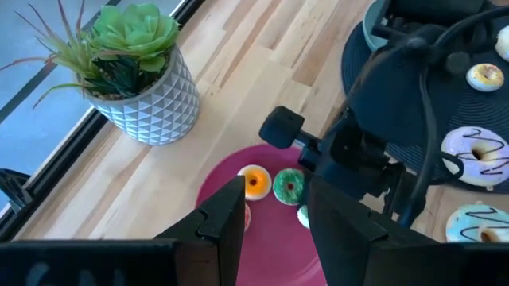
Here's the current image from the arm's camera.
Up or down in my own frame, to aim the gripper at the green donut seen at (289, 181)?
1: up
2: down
2: down
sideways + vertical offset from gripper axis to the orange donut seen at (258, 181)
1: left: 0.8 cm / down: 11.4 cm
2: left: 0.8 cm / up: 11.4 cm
1: left: 0.8 cm / down: 11.4 cm
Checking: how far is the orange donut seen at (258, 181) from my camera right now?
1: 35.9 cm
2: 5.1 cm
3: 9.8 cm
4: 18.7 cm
1: 35.9 cm
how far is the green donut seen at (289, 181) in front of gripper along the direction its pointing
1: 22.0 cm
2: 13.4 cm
1: 22.0 cm
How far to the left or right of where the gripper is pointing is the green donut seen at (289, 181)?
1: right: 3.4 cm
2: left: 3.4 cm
1: right: 3.4 cm
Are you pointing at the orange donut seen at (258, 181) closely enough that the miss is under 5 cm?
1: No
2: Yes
1: No
